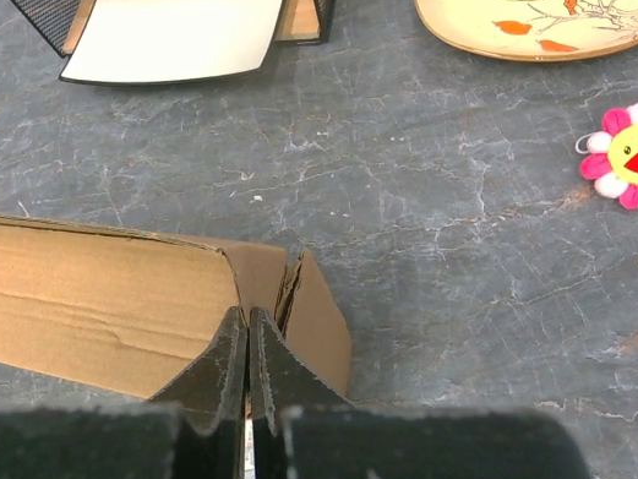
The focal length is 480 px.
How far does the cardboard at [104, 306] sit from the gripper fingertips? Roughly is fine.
About 3in straight-line.
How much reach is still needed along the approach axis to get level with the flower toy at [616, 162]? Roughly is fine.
6in or so.
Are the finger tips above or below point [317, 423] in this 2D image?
In the 2D image, the finger tips are above point [317, 423].
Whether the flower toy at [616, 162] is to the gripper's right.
yes
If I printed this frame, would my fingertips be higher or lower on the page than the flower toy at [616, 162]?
The fingertips are lower in the frame.
